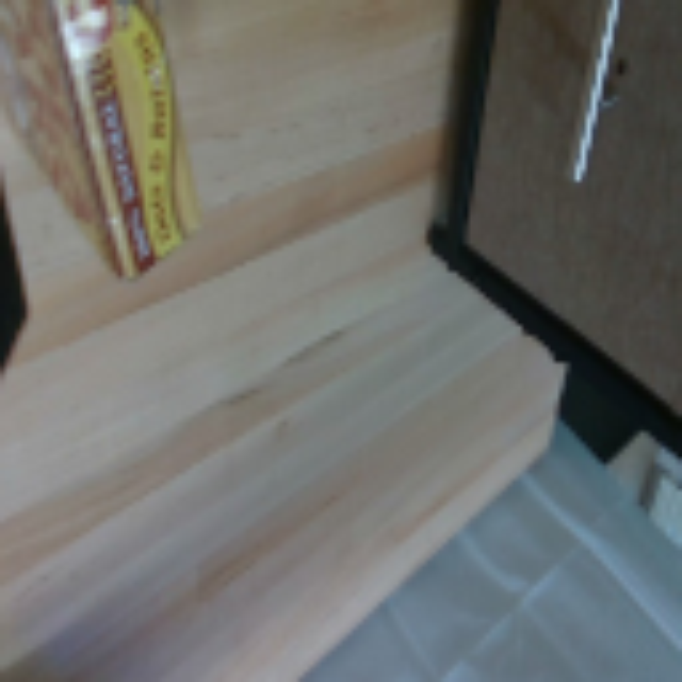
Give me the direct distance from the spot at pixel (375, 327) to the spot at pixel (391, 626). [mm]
361 mm

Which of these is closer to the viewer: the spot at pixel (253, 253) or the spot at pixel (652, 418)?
The spot at pixel (253, 253)

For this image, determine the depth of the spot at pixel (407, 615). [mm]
806 mm

